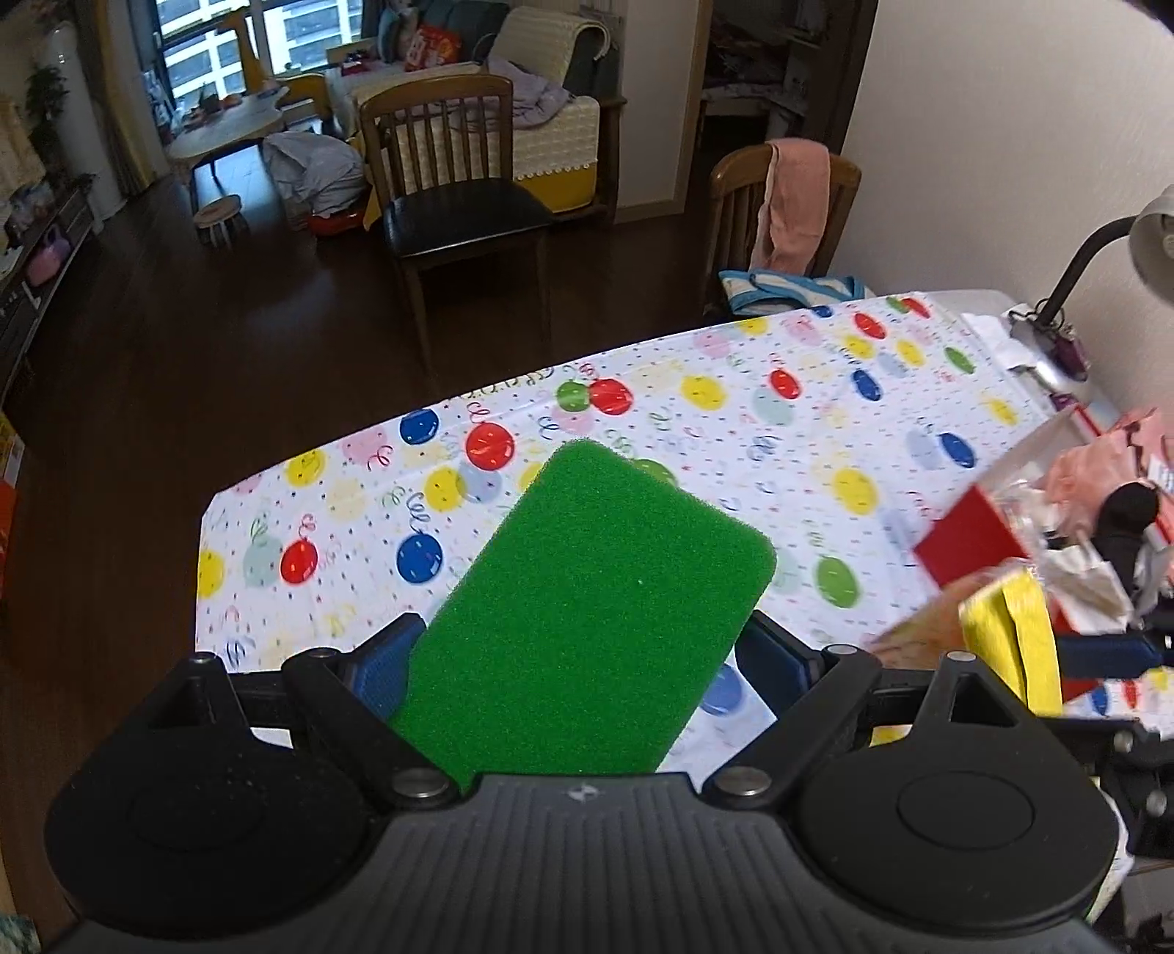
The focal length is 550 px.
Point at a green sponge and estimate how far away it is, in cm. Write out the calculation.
Pixel: (577, 647)
Endpoints: (469, 570), (692, 712)
Apparent size = sqrt((692 - 469)^2 + (712 - 570)^2) = 264 px
Real size: about 6.5 cm
Distance = focal length * real size / apparent size = 550 * 6.5 / 264 = 13.5 cm
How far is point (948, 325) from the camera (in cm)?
64.3
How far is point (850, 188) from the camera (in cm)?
99.5
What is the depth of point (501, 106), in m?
1.308
